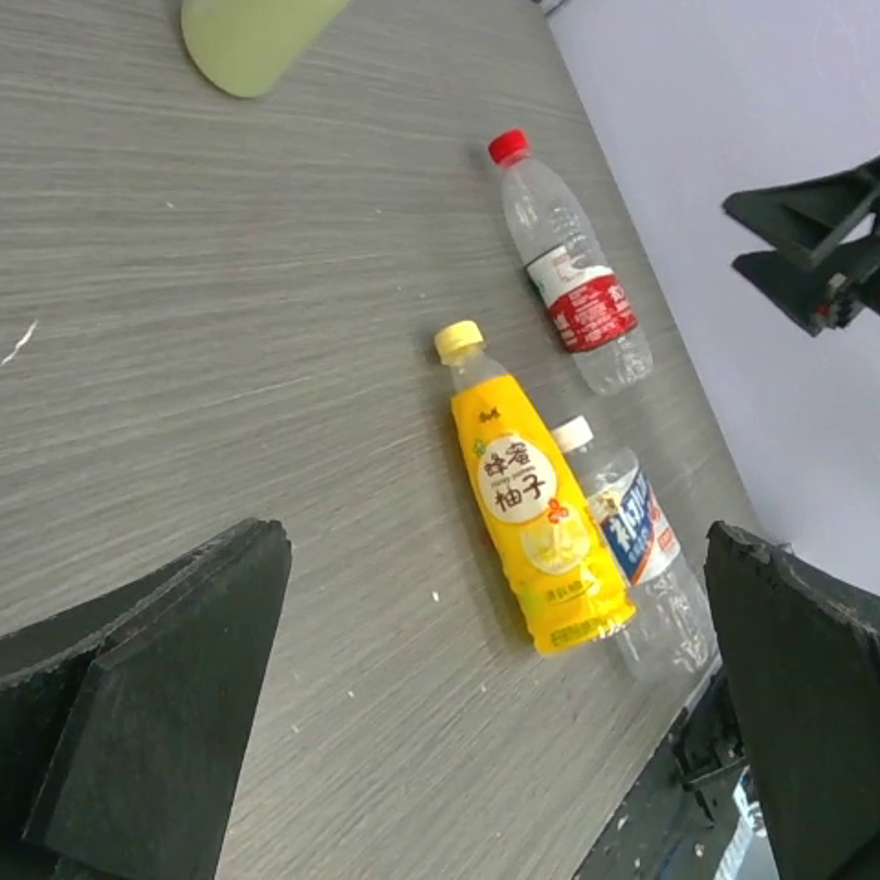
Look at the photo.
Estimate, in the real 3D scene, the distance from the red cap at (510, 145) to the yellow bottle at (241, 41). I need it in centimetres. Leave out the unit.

25.0

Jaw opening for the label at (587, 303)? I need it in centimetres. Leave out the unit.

5.9

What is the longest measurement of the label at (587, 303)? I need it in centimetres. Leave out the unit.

8.7

